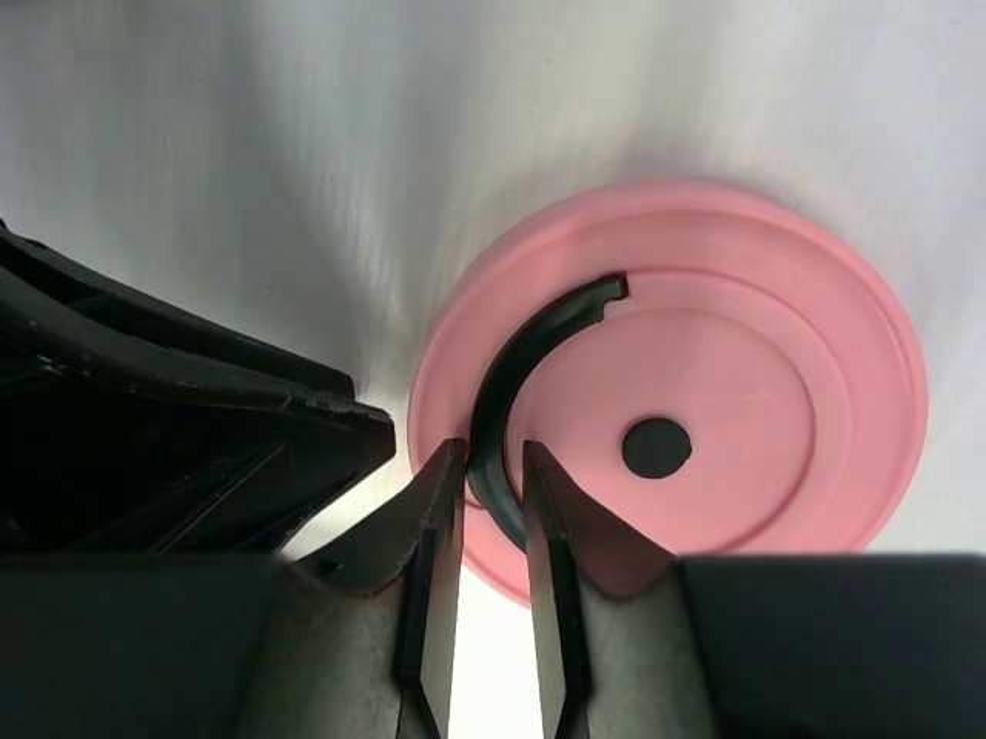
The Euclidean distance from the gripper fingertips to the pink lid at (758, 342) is 67mm.
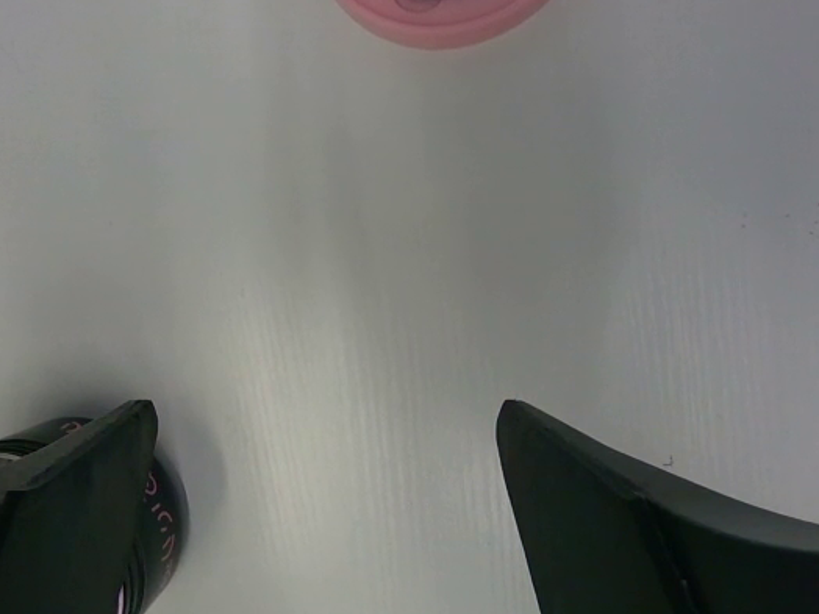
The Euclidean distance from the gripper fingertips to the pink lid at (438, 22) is 181mm.
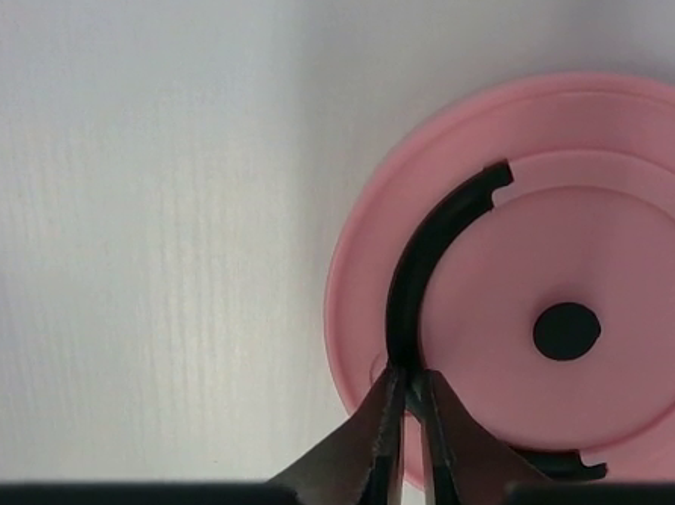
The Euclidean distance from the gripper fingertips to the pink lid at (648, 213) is 73mm.
